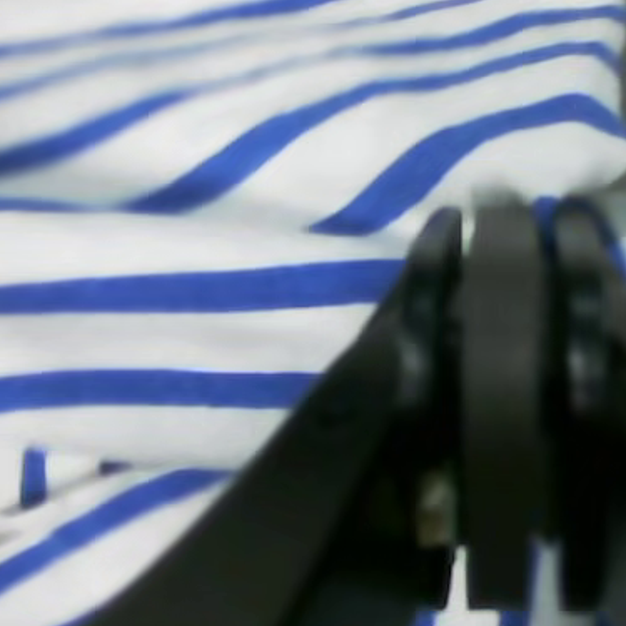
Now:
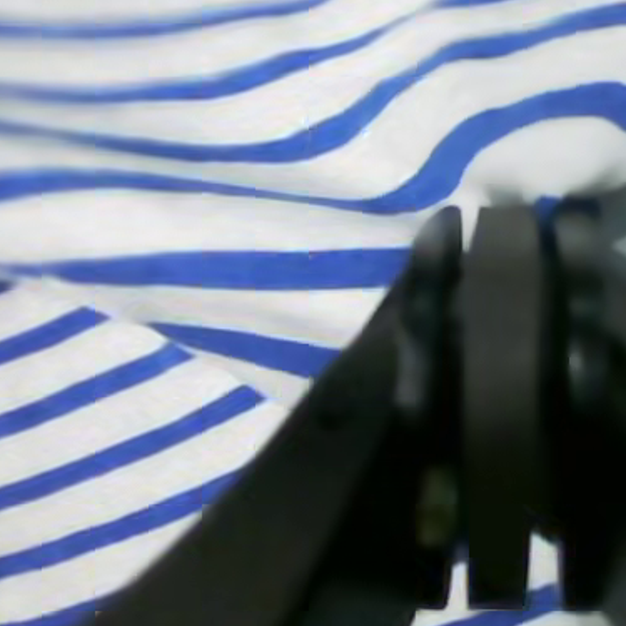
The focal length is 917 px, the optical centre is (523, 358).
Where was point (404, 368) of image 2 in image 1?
on the gripper
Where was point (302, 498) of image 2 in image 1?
on the gripper
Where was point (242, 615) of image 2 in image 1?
on the gripper
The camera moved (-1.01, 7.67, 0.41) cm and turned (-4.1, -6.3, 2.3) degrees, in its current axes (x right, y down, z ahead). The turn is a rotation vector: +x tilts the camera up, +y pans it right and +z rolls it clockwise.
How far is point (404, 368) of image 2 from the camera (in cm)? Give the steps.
Match in image 1: it moves with the camera, so can't triangulate
Estimated depth: about 9.0 cm
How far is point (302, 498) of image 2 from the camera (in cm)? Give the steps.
Match in image 1: it moves with the camera, so can't triangulate
Estimated depth: about 7.4 cm
